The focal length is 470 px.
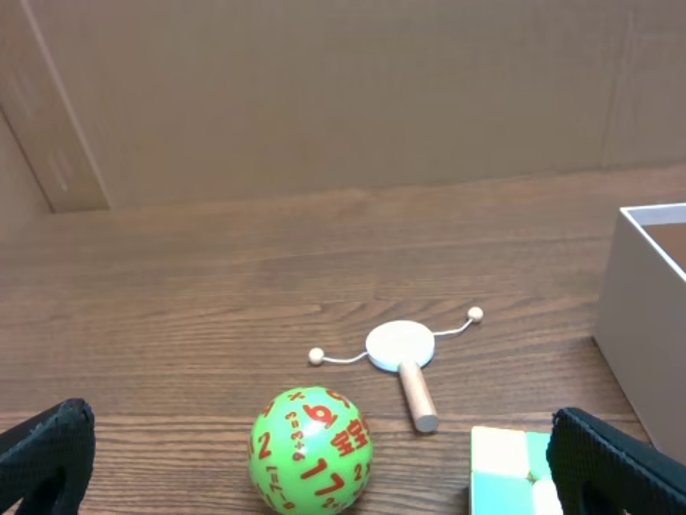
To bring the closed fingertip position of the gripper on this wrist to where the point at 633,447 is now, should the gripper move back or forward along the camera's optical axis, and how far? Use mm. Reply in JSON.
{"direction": "back", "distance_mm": 19}

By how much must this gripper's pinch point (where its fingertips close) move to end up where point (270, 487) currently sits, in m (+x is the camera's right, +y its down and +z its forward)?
(-0.030, 0.075, 0.124)

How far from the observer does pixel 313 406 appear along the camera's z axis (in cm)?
23.0

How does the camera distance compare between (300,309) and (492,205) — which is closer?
(300,309)

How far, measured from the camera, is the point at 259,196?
2.065 feet

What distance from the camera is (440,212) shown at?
535 mm

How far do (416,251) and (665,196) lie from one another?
0.277m

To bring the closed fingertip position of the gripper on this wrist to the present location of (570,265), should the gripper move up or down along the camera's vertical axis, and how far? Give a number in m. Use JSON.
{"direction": "up", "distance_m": 0.027}

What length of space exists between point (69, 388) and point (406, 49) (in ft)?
1.545

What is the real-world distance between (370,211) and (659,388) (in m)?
0.356

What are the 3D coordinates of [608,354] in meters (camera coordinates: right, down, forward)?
(0.177, 0.064, 0.315)

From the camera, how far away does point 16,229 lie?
0.626 metres

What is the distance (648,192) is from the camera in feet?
1.689

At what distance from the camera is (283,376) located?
1.114 ft

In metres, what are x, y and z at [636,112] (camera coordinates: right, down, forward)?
(0.337, -0.167, 0.541)

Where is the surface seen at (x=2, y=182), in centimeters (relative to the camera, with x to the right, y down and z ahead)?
(-45.9, -10.1, 60.2)

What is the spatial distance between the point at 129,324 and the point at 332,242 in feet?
0.711

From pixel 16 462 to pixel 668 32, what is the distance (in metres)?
0.639

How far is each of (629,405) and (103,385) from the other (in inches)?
14.46

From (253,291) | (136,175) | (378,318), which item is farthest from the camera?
(136,175)

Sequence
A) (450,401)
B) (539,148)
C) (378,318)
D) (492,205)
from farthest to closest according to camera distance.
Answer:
(539,148)
(492,205)
(378,318)
(450,401)

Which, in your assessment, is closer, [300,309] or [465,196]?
[300,309]

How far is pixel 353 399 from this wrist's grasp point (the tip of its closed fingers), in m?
0.229

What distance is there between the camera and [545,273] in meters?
0.410

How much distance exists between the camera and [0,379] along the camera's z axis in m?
0.372

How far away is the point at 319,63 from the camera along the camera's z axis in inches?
20.97

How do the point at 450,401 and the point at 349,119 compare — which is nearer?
the point at 450,401
